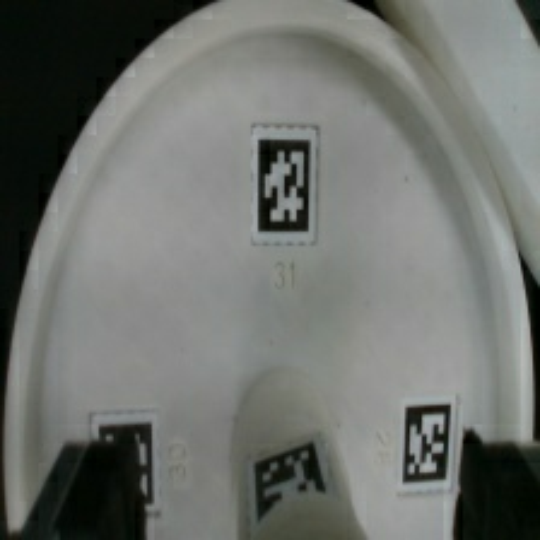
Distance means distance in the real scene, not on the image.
Question: How far do you reckon the point at [153, 169] is from the point at [389, 290]? Tell me briefly.
Answer: 9.6 cm or so.

Question: Camera-to-point at [384, 280] range? Tell me briefly.
Answer: Maybe 15.4 cm.

Question: Need depth of the point at [44, 61] from the camera. Tell me briefly.
Answer: It's about 13.6 cm away.

Question: The point at [411, 56] and the point at [389, 290]: how much farther off is the second one? Tell me briefly.
Answer: Just about 2.2 cm.

Question: please estimate depth for the point at [153, 169]
Tell me briefly.
Answer: Somewhere near 14.1 cm.

Question: What is the distance between the camera and the point at [461, 162]? Tell me briefly.
Answer: It's about 14.3 cm away.

Question: I'd like the distance from the camera to the point at [249, 167]. Tell me briefly.
Answer: I'd say 14.4 cm.

